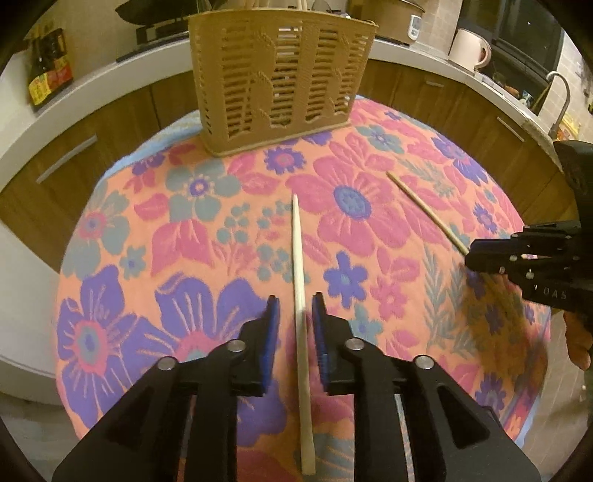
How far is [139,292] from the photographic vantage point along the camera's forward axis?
130mm

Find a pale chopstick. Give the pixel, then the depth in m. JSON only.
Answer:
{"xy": [299, 260], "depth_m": 0.154}

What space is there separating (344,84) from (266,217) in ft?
0.585

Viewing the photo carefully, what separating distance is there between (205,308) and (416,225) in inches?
7.31

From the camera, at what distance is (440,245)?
178 millimetres

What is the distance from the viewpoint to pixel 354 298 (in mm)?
146

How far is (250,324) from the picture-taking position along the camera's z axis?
95mm

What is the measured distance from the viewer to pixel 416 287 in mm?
154

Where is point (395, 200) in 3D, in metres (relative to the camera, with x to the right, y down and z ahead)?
(0.094, -0.039, 0.200)

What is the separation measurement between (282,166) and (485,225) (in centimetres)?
24.6

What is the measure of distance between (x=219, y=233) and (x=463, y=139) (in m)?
1.071

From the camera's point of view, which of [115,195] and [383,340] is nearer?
[383,340]

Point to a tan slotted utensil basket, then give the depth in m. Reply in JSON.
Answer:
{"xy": [282, 78], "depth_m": 0.167}

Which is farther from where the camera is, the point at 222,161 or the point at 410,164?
the point at 410,164

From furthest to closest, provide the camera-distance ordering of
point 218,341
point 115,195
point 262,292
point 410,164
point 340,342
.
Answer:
point 410,164 → point 115,195 → point 262,292 → point 218,341 → point 340,342

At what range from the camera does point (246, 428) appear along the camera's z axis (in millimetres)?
96

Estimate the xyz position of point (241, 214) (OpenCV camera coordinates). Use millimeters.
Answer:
(-43, -21, 174)

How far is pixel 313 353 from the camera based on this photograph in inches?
4.91

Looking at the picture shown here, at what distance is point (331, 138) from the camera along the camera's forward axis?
24.4 cm
